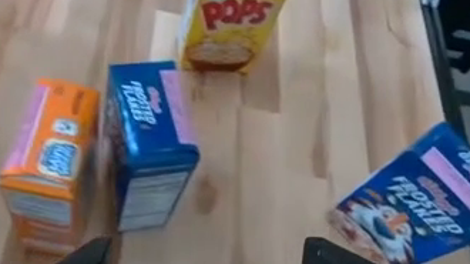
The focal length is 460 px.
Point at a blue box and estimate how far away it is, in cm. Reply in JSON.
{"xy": [436, 203], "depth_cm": 31.1}
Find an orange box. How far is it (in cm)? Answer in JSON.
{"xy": [47, 176], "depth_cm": 24.4}
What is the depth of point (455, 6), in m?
0.664
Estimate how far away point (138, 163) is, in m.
0.266
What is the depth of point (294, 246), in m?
0.391
